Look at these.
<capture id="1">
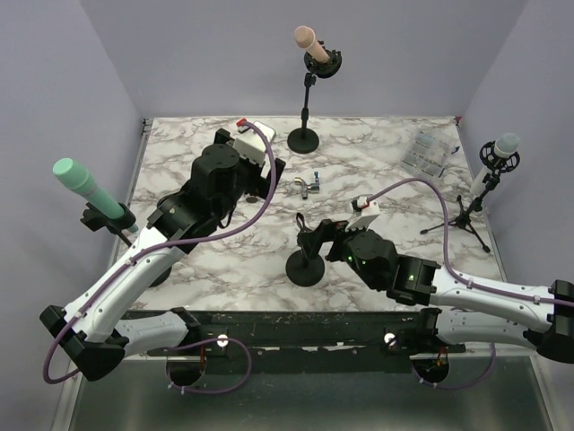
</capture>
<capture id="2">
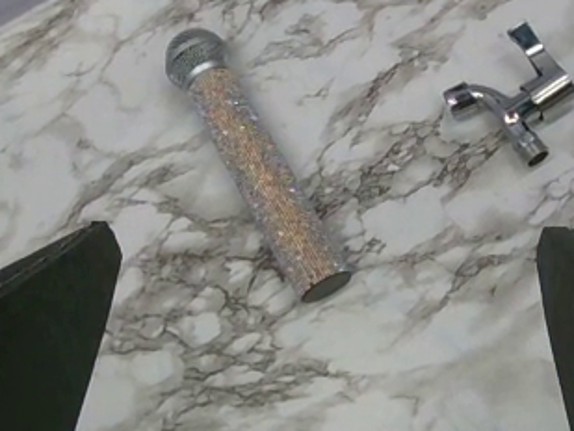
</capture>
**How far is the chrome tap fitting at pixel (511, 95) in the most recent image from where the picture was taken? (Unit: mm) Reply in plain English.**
507 millimetres.

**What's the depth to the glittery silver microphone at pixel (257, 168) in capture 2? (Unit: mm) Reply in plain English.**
The depth is 513 millimetres.

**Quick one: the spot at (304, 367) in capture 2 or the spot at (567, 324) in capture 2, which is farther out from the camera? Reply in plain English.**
The spot at (304, 367) in capture 2 is the more distant one.

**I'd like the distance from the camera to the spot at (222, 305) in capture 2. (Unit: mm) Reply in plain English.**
It's 524 millimetres away.

